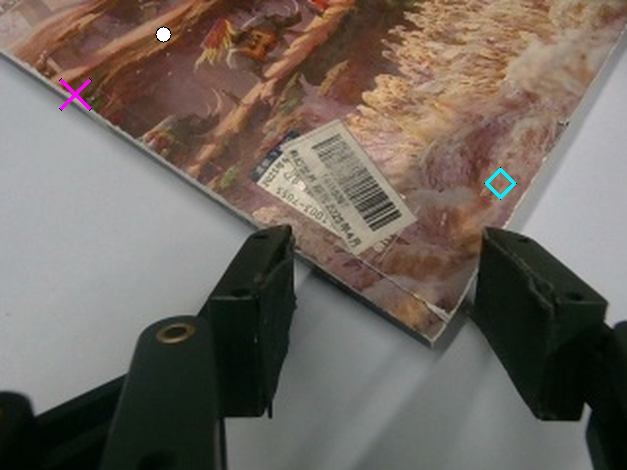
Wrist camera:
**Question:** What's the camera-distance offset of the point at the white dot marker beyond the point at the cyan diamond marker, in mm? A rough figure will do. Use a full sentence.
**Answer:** The depth offset of the point at the white dot marker relative to the point at the cyan diamond marker is 35 mm.

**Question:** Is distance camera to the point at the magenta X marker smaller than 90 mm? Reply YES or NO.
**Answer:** NO

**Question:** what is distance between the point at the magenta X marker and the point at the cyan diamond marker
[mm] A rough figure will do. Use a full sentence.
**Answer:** The point at the magenta X marker and the point at the cyan diamond marker are 134 mm apart.

